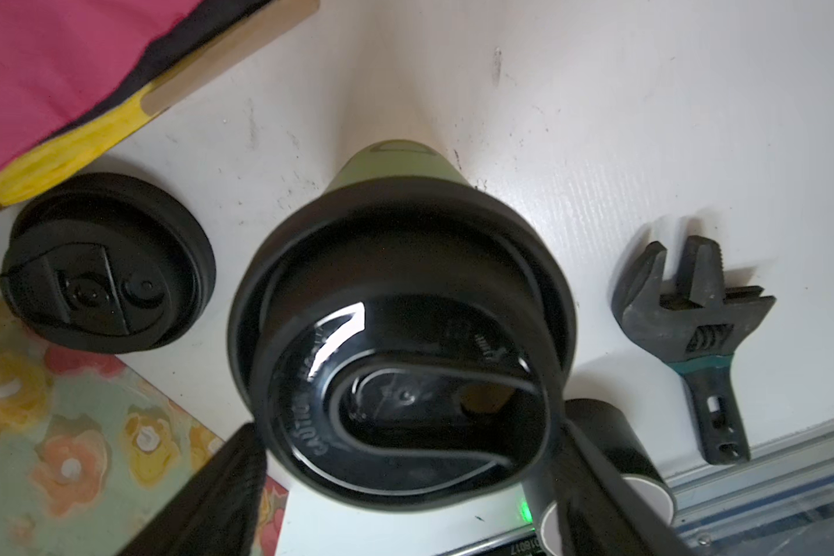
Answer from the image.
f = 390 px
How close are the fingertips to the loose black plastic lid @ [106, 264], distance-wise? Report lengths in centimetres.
16.1 cm.
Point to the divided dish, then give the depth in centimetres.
No divided dish in view.
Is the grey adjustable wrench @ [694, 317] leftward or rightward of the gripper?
Right.
